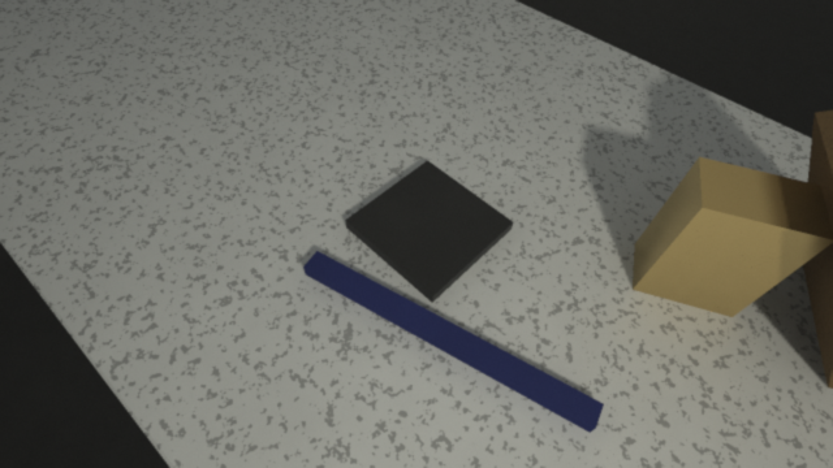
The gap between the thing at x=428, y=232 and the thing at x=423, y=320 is 0.01m.
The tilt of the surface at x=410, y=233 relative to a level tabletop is 0°.
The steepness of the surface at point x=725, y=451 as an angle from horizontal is 0°.
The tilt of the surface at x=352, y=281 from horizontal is 0°.
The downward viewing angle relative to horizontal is 54°.
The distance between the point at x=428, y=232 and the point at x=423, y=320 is 0.07m.
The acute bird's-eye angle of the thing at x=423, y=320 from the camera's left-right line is 30°.
